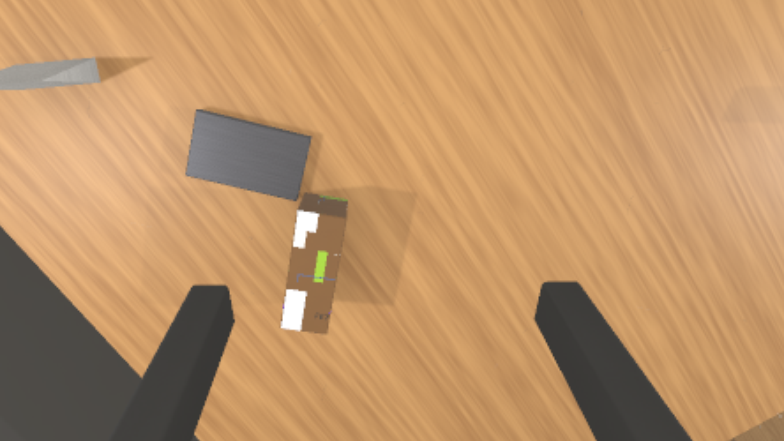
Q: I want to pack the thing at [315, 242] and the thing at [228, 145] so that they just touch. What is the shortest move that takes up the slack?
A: about 0.4 centimetres
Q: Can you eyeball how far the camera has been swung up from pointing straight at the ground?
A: about 18 deg
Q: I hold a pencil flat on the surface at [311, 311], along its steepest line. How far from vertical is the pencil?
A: about 90 deg
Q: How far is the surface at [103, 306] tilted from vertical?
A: about 90 deg
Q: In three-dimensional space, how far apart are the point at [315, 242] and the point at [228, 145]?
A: about 10.0 centimetres
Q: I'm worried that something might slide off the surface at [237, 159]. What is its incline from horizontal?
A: about 0 deg
